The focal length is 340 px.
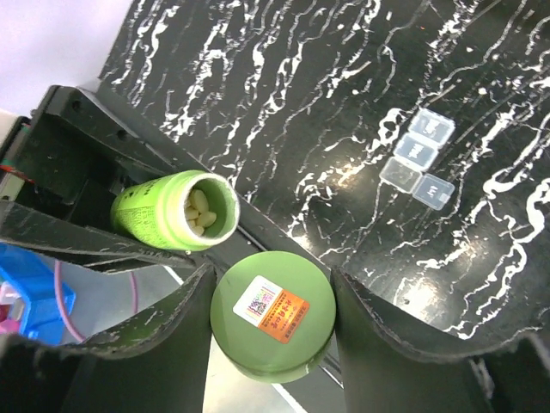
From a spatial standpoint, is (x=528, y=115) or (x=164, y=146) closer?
(x=528, y=115)

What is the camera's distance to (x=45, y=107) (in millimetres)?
198

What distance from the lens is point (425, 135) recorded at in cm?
34.8

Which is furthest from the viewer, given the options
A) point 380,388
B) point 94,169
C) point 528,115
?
point 528,115

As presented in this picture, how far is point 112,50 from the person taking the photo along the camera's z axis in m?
0.629

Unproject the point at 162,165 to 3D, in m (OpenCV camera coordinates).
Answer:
(-0.082, -0.032, 0.239)

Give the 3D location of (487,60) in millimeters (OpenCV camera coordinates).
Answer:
(217, -155, 346)

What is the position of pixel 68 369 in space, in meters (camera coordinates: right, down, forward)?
(-0.030, 0.023, 0.048)

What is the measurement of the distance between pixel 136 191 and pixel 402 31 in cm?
34.8

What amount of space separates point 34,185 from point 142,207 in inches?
2.50

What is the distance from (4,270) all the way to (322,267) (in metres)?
0.498

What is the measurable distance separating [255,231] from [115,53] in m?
0.449

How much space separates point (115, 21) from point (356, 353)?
740 millimetres

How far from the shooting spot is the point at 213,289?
0.456 ft

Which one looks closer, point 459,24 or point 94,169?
point 94,169

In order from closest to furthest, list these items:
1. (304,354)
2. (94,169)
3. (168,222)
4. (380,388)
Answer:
(380,388)
(304,354)
(168,222)
(94,169)

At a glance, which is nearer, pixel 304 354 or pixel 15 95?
pixel 304 354

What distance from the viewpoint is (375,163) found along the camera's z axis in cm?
39.5

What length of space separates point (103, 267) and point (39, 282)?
418 mm

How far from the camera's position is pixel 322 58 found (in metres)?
0.430

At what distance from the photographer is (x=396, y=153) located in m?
0.362

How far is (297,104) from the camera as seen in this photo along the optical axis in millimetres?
444

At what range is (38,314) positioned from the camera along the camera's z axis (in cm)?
52.1
